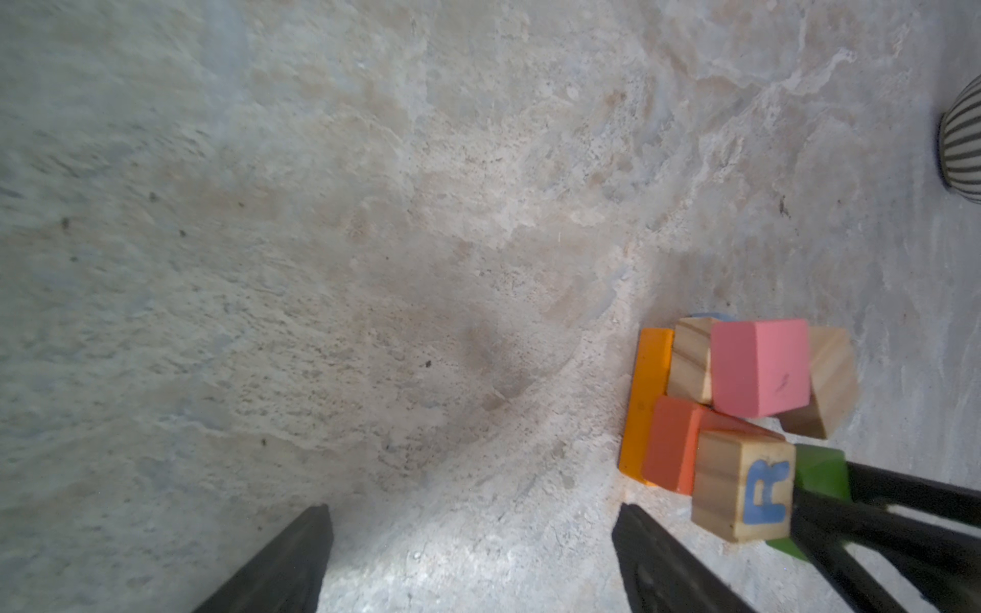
How close are the fingertips to the orange plank, distance-wise (inches)? Round it. Don't use digits. three inches
How far must the arm move sideways so the gripper is aligned with the wood block tower (inches)? Round it. Don't use digits. right four inches
Work out how far the wood block tower is from the camera's viewpoint. Give it in inches. Round it. Don't use digits. five inches
Would you need to slide right to line up with the red-orange block? True or false? true
Range to the red-orange block (inches)? Round it. Don't use digits. five inches
